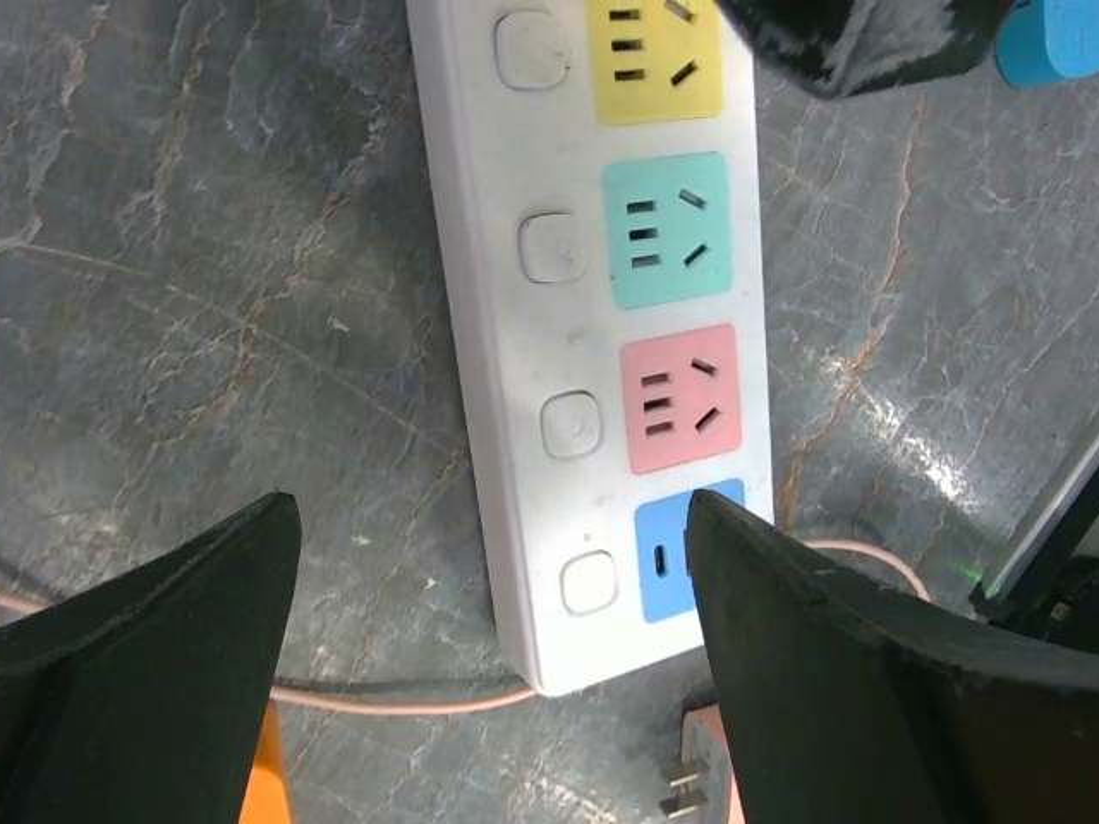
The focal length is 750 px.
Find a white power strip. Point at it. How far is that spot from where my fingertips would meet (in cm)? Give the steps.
Where the fingertips would meet: at (490, 507), depth ≈ 14.9 cm
White power strip: at (596, 215), depth ≈ 17.1 cm
Forward = object depth - fingertip depth = 17.1 - 14.9 = 2.2 cm
Right of the fingertips ≈ 2.4 cm
Down from the fingertips ≈ -6.4 cm
Straight-line distance = √(forward² + right² + down²) = √(2.2² + 2.4² + (-6.4)²) = 7.2 cm
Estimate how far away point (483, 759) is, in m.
0.226
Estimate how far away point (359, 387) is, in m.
0.190
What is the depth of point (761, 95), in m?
0.215
